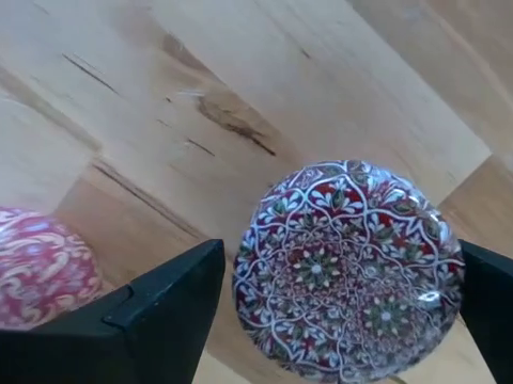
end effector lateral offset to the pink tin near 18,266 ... left by 9cm
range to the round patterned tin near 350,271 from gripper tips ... 2cm
